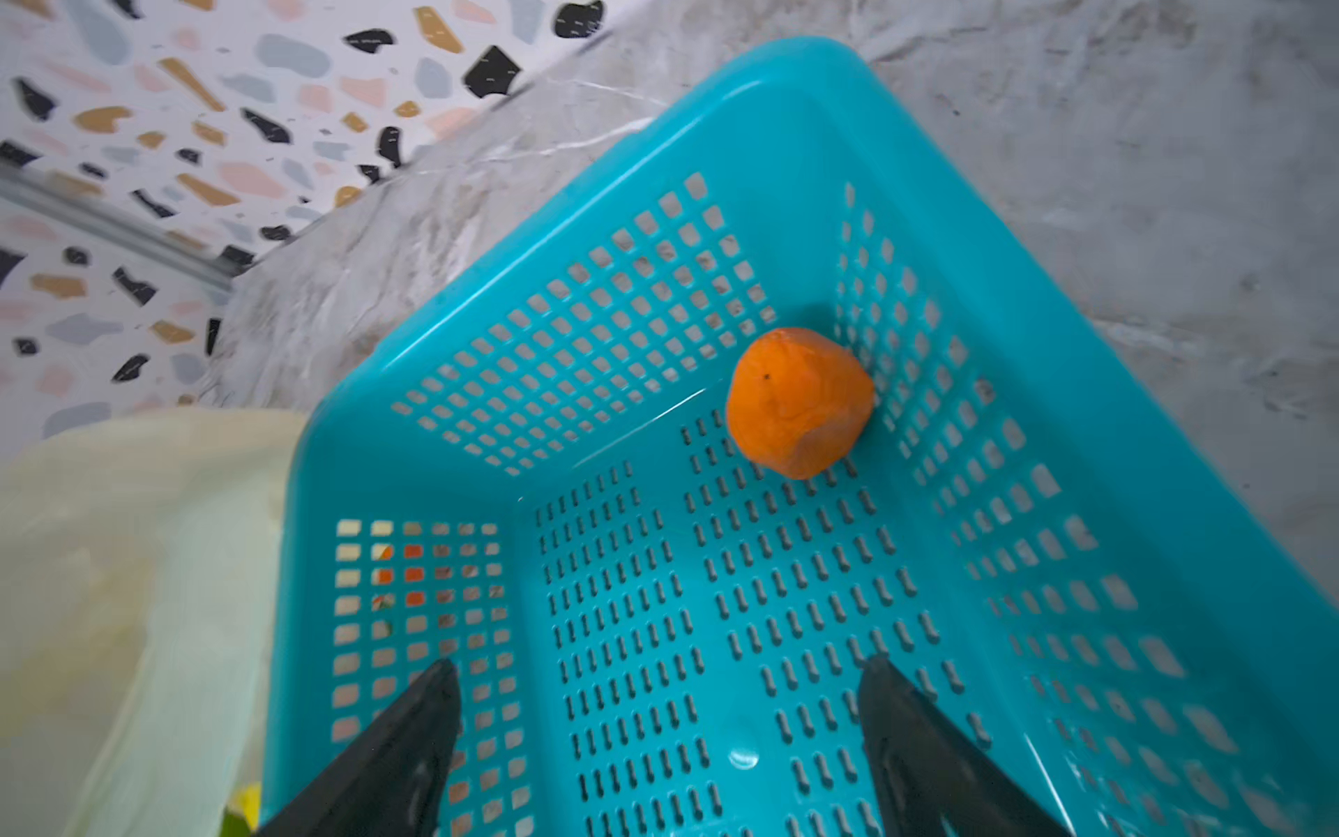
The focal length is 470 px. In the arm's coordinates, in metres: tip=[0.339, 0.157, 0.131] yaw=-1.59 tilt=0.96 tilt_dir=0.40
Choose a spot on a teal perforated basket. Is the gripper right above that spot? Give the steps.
Teal perforated basket: pixel (537, 521)
Going straight down, the gripper lands at: (796, 646)
Gap right in the picture: about -0.140 m
Gap up in the picture: about 0.058 m
Picture right, in the arm's axes = (cos(yaw), sin(yaw)) = (cos(-1.59), sin(-1.59)) = (-0.019, -1.000)
Picture up, in the arm's axes = (-sin(yaw), cos(yaw)) = (1.000, -0.019)
Move = gap right * picture right + gap up * picture up = -0.140 * (-0.019, -1.000) + 0.058 * (1.000, -0.019) = (0.061, 0.139) m
Goal = tip + move = (0.339, 0.157) + (0.061, 0.139) = (0.400, 0.296) m
Distance to move = sqrt(0.061^2 + 0.139^2) = 0.152 m
Lined up (within 0.02 m)? 0.152 >= 0.02, so no
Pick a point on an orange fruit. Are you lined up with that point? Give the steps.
Orange fruit: pixel (802, 388)
Going straight down, the gripper lands at: (796, 646)
Gap right in the picture: about 0.024 m
Gap up in the picture: about 0.078 m
Picture right, in the arm's axes = (cos(yaw), sin(yaw)) = (cos(-1.59), sin(-1.59)) = (-0.019, -1.000)
Picture up, in the arm's axes = (-sin(yaw), cos(yaw)) = (1.000, -0.019)
Move = gap right * picture right + gap up * picture up = 0.024 * (-0.019, -1.000) + 0.078 * (1.000, -0.019) = (0.078, -0.025) m
Goal = tip + move = (0.339, 0.157) + (0.078, -0.025) = (0.417, 0.132) m
Distance to move = sqrt(0.078^2 + (-0.025)^2) = 0.082 m
Lined up (within 0.02 m)? 0.082 >= 0.02, so no
